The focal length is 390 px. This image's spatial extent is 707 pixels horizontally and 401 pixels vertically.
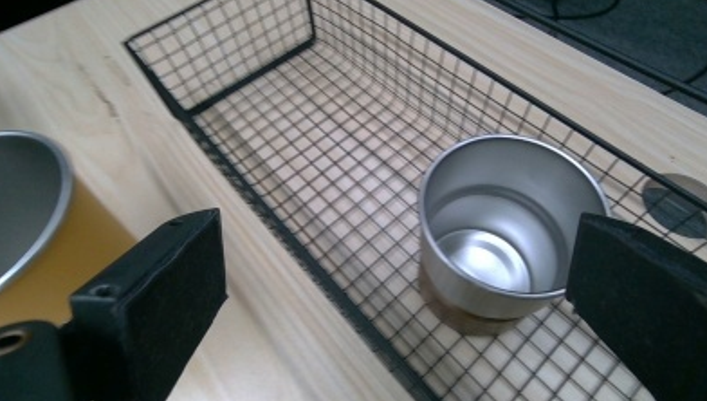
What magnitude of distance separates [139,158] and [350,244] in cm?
18.4

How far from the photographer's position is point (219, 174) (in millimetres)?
292

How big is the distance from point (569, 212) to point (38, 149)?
9.56 inches

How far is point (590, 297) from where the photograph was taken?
0.272ft

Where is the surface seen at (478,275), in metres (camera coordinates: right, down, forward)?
(0.074, 0.044, 0.231)

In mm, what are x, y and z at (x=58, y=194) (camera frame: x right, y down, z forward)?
(-146, -3, 195)

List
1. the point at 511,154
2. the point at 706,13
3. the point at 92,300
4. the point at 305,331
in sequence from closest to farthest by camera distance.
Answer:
the point at 92,300 → the point at 511,154 → the point at 305,331 → the point at 706,13

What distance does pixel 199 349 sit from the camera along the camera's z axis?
0.227 meters

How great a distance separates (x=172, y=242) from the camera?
0.072m

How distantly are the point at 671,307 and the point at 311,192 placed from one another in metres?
0.230

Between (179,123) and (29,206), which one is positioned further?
(179,123)

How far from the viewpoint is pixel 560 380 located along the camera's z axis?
20.4cm

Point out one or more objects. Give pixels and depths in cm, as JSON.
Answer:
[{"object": "yellow cup", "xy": [20, 224], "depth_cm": 20.2}, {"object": "basket", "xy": [336, 96], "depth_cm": 32.4}, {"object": "steel cup", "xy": [505, 224], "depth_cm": 22.8}]

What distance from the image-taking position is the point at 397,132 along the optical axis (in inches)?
11.67

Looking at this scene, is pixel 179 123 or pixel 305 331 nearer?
pixel 305 331

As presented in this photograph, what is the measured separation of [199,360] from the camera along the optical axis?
0.224 m

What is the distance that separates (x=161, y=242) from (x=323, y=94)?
0.272 m

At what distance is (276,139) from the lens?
30.4cm
